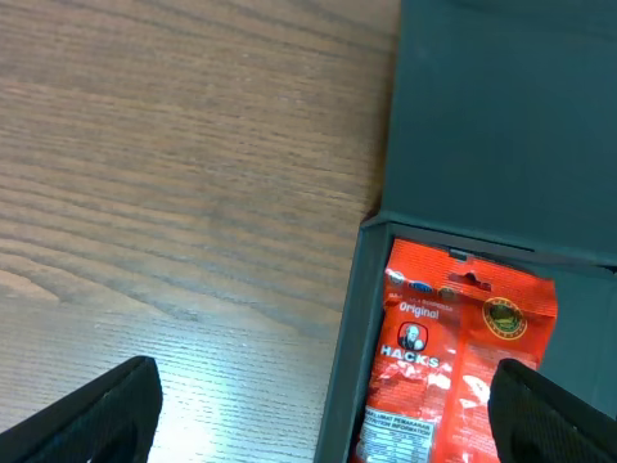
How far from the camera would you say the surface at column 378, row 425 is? approx. 24.9 cm
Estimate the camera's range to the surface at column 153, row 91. approx. 28.8 cm
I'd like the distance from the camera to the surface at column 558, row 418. approx. 6.7 cm
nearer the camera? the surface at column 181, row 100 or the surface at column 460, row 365 the surface at column 460, row 365
